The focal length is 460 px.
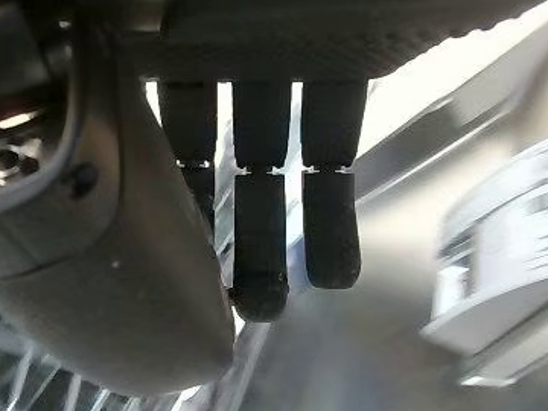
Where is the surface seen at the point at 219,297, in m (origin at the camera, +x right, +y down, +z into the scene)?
(-0.010, 0.017, 0.084)

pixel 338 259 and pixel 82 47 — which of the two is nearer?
pixel 82 47

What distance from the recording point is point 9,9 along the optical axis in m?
0.043

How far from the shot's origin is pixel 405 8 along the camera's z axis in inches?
2.53

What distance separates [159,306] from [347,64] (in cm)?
5.2

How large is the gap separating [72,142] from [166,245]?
0.073 feet

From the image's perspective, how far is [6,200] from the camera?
1.77 inches

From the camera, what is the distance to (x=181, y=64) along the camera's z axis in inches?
3.04

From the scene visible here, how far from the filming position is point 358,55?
7.9 cm

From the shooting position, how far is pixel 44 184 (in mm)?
46

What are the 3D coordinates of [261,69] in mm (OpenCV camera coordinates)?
(-3, -23, 82)

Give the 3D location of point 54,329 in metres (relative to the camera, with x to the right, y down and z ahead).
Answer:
(-0.032, 0.018, 0.063)

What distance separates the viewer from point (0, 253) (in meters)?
0.049

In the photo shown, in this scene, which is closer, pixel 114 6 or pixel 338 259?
pixel 114 6

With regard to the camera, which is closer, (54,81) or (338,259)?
(54,81)

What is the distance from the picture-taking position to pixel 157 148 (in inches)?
2.39

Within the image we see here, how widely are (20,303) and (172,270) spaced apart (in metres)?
0.021

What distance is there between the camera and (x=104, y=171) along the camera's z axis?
0.051m

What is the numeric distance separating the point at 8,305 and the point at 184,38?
0.143 ft

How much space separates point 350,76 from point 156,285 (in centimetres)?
5.3
